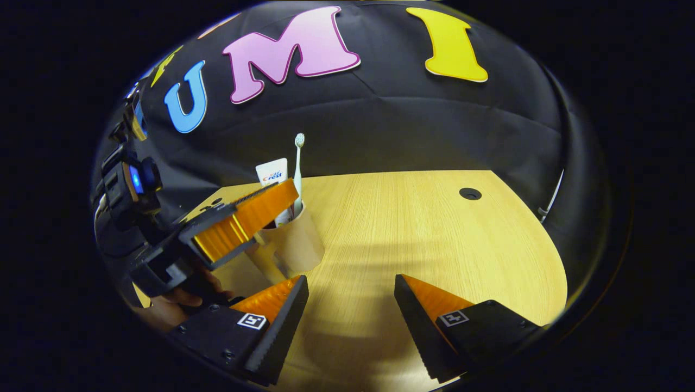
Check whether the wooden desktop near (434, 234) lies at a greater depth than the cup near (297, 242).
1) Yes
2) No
1
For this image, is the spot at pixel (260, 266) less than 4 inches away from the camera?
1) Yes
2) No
2
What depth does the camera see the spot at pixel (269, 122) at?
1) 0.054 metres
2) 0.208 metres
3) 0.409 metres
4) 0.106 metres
3
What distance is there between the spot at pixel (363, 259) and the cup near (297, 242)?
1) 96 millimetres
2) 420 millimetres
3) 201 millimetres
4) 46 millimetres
1
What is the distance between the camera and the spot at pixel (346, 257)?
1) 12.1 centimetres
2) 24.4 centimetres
2
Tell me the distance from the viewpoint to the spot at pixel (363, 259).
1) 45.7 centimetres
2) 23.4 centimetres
2
